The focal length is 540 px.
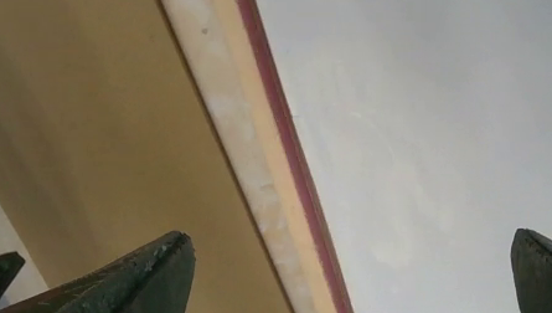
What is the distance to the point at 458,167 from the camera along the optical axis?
0.236 m

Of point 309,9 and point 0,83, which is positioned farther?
point 0,83

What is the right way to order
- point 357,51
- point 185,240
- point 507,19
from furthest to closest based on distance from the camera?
point 357,51, point 507,19, point 185,240

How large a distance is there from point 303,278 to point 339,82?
0.452 ft

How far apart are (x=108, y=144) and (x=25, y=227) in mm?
193

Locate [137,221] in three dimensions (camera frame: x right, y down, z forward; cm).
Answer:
(-9.9, 4.8, 41.3)

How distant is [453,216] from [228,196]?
5.70 inches

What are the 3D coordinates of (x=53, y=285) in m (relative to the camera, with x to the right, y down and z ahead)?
(-0.208, 0.123, 0.549)

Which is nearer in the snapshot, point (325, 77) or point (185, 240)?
point (185, 240)

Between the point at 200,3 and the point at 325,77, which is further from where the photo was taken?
the point at 200,3

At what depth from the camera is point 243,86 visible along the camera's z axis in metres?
0.283

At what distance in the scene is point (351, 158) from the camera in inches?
10.65

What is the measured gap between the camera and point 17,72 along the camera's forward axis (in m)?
0.422

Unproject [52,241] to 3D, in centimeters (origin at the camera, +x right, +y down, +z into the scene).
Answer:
(-19.4, 7.5, 50.9)

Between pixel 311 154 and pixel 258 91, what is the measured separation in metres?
0.043

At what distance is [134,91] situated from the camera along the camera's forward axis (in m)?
0.351

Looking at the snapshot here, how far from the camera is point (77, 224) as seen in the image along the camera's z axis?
0.469 metres

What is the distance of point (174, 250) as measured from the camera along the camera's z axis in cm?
13.7

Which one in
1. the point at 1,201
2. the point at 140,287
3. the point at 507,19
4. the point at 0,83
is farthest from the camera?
the point at 1,201

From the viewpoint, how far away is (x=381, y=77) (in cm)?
24.2

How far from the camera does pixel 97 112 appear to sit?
0.385m

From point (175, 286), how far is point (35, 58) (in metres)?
0.312

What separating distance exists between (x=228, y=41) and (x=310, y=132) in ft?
0.201
